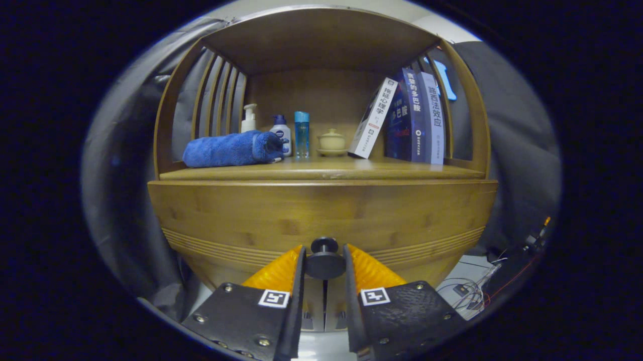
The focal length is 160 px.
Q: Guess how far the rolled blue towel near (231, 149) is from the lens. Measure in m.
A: That's 0.215 m.
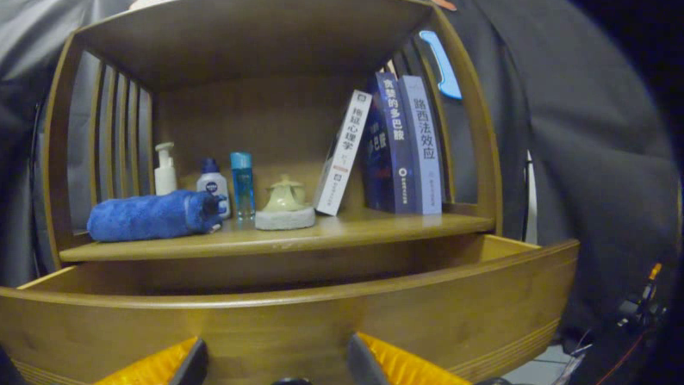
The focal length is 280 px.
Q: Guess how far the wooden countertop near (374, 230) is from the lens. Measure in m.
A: That's 0.302 m.
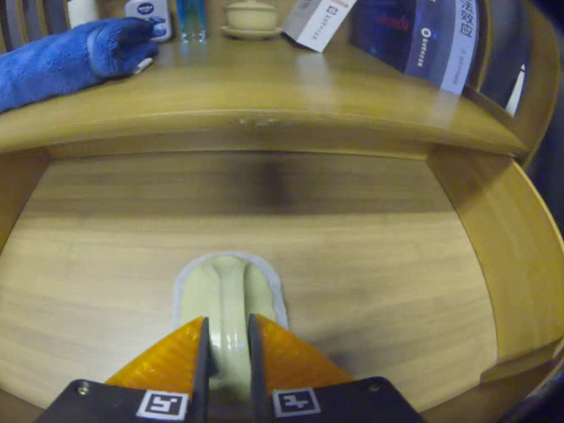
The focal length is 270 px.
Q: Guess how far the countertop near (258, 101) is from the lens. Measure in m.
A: That's 0.147 m.
